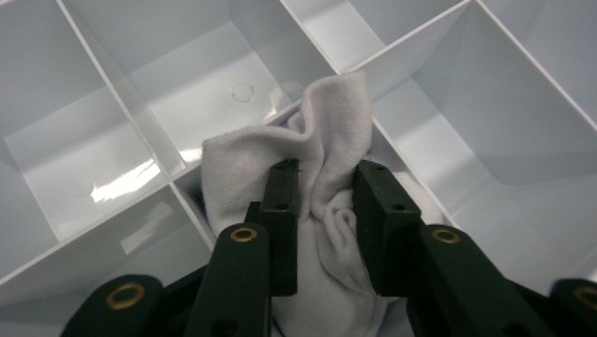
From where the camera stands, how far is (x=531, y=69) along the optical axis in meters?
0.18

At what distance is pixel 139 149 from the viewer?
223mm

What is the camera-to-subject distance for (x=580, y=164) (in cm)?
18.8

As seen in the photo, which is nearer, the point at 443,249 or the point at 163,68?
the point at 443,249

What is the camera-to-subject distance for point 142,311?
0.174 feet

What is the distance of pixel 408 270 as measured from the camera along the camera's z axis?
0.08 meters

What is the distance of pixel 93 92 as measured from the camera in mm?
231

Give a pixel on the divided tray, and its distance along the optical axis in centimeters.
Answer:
(121, 140), 22.4 centimeters

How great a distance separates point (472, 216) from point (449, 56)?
115 millimetres

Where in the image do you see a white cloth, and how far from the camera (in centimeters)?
(329, 126), 11.7 centimeters

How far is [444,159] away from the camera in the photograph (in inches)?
9.42

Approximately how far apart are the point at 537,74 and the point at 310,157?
15.9 cm

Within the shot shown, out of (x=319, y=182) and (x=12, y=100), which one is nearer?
(x=319, y=182)

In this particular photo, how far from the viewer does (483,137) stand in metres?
0.23

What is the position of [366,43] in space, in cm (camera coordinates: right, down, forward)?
(5.8, -10.6, 26.5)

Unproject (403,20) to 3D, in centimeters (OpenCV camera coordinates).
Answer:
(8.2, -11.6, 24.5)

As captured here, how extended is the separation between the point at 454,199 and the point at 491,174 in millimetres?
39

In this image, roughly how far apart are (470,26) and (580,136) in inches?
3.57

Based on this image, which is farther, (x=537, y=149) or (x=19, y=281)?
(x=537, y=149)
